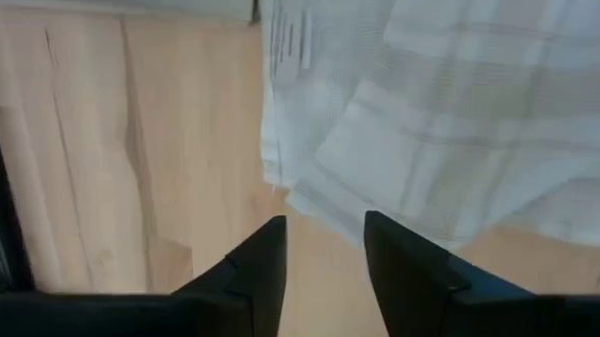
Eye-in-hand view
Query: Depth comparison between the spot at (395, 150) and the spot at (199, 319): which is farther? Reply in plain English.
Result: Looking at the spot at (395, 150) and the spot at (199, 319), the one further back is the spot at (395, 150).
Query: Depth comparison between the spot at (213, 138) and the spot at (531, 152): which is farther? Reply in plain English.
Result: Looking at the spot at (213, 138) and the spot at (531, 152), the one further back is the spot at (213, 138).
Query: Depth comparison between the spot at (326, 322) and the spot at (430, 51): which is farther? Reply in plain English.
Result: Looking at the spot at (326, 322) and the spot at (430, 51), the one further back is the spot at (326, 322).
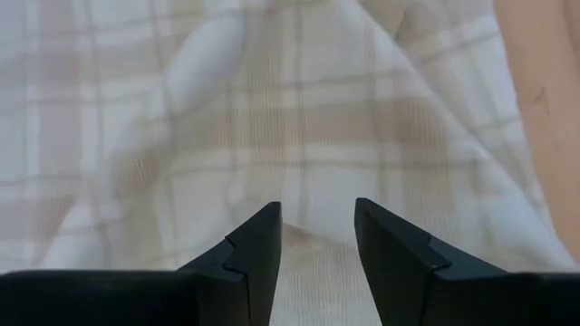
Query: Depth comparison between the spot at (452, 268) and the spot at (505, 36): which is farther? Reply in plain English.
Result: Looking at the spot at (452, 268) and the spot at (505, 36), the one further back is the spot at (505, 36).
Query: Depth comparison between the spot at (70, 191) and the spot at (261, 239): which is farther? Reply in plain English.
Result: Looking at the spot at (70, 191) and the spot at (261, 239), the one further back is the spot at (70, 191).
